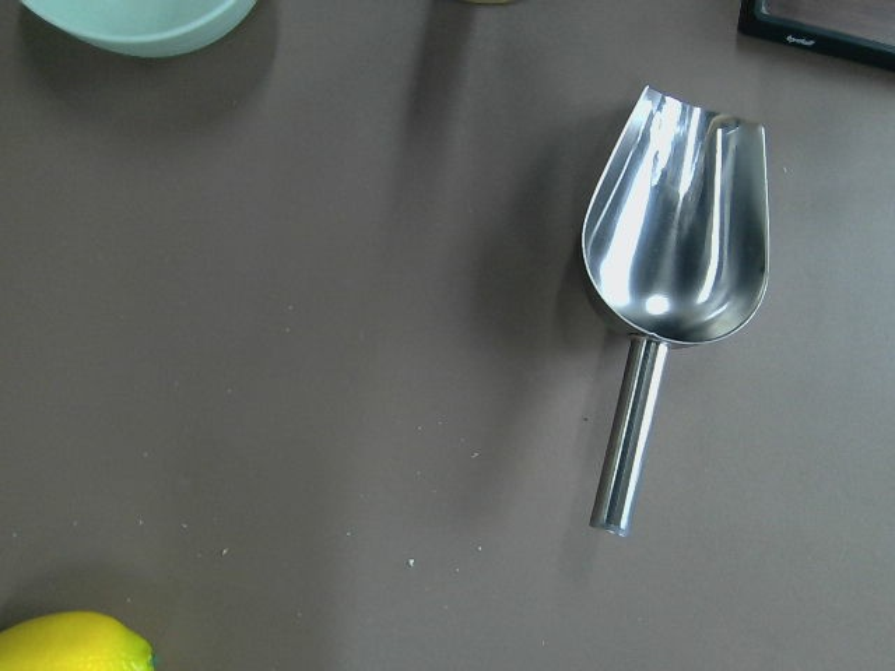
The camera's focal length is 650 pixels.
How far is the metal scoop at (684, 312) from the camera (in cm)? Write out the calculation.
True size ≈ 7.7 cm
Endpoints: (602, 310), (752, 314)
Size in the image = √((752 − 602)² + (314 − 310)²) = 150 px
Distance = focal length × true size ÷ size in the image = 650 × 7.7 ÷ 150 = 33.4 cm
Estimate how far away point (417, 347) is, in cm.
34.9
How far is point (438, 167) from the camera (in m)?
0.355
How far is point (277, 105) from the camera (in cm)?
35.0
